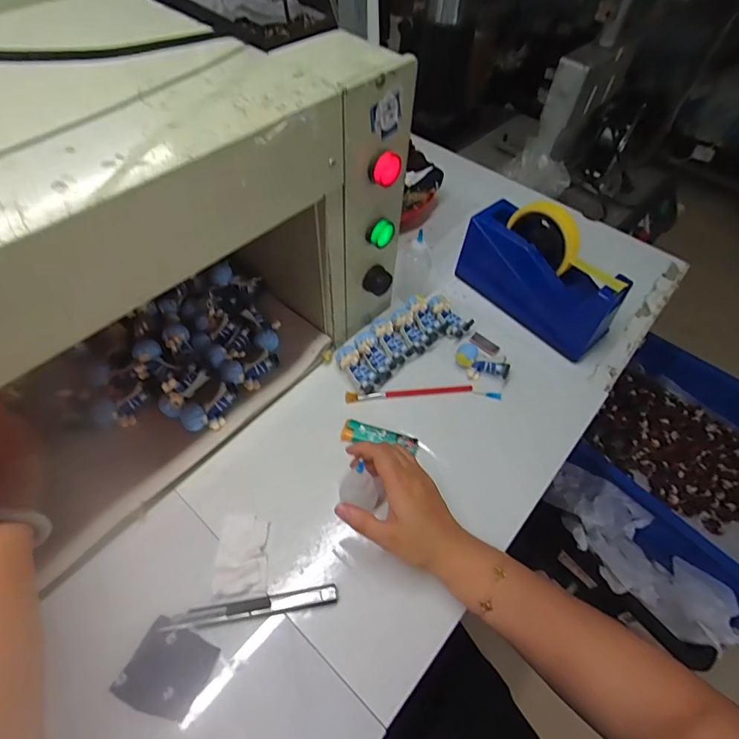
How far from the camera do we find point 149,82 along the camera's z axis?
289 millimetres

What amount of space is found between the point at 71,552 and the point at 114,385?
168mm

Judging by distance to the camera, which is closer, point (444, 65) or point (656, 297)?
point (656, 297)

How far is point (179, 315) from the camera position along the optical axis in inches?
20.14

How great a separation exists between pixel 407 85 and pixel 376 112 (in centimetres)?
3.4

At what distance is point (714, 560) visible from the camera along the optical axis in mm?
672

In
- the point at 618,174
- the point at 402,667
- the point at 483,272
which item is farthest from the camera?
the point at 618,174

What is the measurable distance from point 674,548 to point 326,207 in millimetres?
788

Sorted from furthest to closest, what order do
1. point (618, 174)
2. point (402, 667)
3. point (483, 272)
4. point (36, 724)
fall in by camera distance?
point (618, 174) > point (483, 272) > point (402, 667) > point (36, 724)

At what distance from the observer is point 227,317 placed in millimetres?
486

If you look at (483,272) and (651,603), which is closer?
(483,272)

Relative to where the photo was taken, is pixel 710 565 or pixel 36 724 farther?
pixel 710 565

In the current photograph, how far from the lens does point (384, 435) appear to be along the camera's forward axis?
0.45 meters

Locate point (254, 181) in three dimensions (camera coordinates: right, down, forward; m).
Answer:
(-0.076, -0.124, 0.286)

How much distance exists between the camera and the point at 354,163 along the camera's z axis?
1.154ft

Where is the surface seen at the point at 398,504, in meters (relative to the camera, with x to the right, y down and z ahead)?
(0.025, 0.113, 0.363)

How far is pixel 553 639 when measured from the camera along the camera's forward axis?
12.82 inches

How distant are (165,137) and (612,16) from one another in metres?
0.67

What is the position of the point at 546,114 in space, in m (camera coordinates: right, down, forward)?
(0.281, -0.403, 0.687)

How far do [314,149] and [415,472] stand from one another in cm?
27.2

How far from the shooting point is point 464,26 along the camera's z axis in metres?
0.79

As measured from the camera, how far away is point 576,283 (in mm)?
499

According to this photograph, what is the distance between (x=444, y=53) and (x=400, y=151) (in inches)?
24.11
